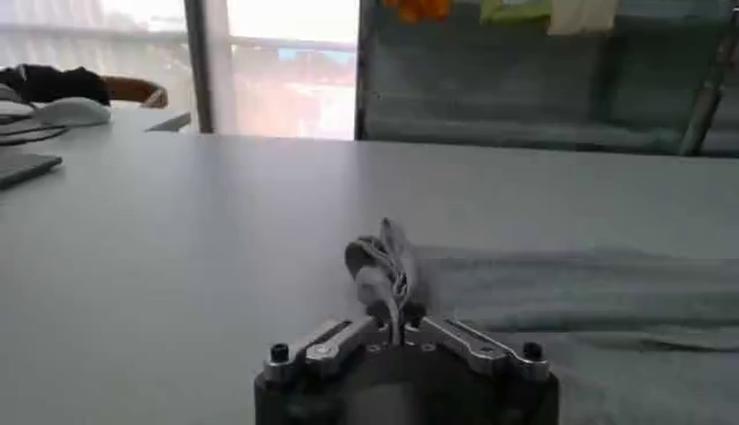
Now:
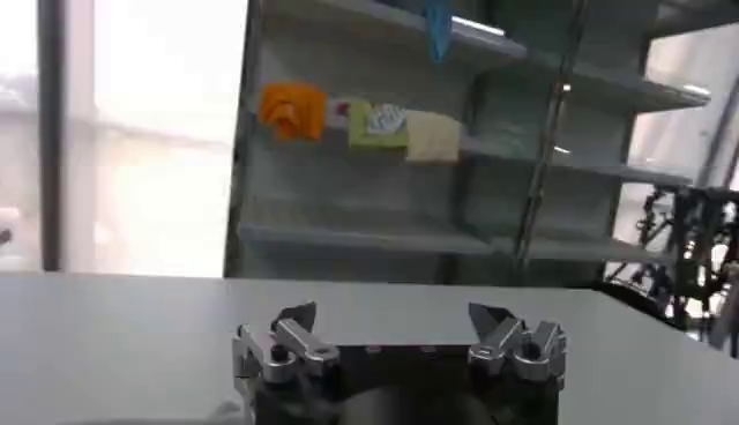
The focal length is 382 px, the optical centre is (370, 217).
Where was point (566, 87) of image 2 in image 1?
out of view
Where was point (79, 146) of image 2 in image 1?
[220, 60]
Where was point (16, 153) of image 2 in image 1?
[176, 71]
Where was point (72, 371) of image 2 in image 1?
[261, 185]
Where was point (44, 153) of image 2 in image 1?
[195, 69]
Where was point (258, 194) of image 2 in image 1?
[380, 94]
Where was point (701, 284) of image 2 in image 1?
out of view
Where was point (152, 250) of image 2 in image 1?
hidden
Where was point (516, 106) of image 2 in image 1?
out of view
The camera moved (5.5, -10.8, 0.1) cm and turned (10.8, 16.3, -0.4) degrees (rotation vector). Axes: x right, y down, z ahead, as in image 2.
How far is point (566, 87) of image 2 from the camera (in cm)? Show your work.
Match in image 1: out of view, so can't triangulate
Estimated depth: about 121.8 cm
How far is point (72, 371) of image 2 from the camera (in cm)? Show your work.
Match in image 1: (261, 185)
Lens distortion: small
Without the rotation = (261, 185) rotated by (-10.8, -16.3, 0.4) degrees = (129, 257)
Shift in y = 257 - 371 = -114 px
Pixels from centre = 257 - 217 = 40 px
Depth = (focal length * move down - pixels from centre * move ahead) / shift = (382 * (-10.8) - 40 * 0.1) / (-114) = (-4125.6 - 4) / (-114) = -4129.6 / (-114) = 36.2 cm
